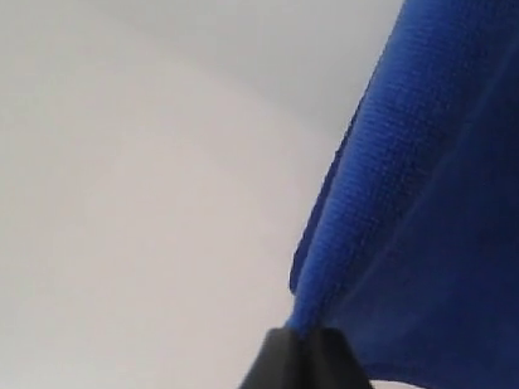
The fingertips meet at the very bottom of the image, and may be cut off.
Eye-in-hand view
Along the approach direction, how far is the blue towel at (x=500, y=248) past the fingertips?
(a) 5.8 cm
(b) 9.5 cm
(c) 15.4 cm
(b)
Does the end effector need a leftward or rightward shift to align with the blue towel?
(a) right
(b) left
(a)
